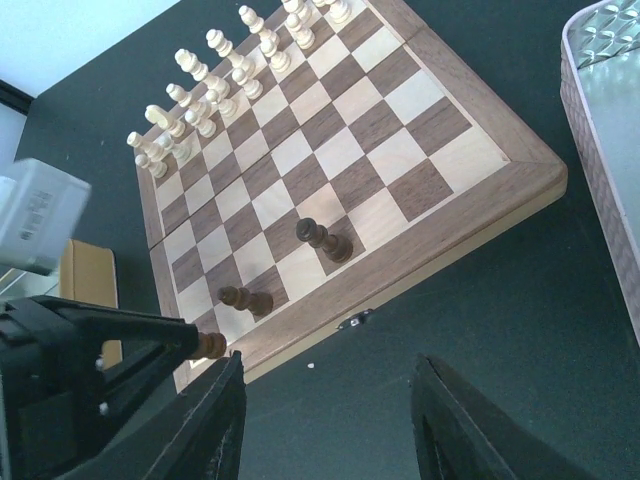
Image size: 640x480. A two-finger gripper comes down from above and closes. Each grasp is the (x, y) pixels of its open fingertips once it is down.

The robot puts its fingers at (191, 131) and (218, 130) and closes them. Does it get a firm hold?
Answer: Yes

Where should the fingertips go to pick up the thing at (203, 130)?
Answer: [[194, 137], [216, 116]]

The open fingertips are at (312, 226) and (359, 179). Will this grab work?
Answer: No

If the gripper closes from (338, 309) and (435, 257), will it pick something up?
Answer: No

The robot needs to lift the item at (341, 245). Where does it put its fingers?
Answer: [[315, 269], [346, 218]]

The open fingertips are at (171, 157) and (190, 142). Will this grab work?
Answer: Yes

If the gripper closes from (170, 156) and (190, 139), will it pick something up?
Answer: Yes

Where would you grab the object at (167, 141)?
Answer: [[168, 159], [193, 140]]

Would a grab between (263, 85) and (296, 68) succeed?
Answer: No

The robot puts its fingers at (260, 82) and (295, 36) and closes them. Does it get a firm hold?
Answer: No

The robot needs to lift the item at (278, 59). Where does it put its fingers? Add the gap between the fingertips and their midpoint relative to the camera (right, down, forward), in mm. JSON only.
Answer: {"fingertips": [[262, 73], [293, 42]], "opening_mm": 36, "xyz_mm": [-32, -155, 330]}

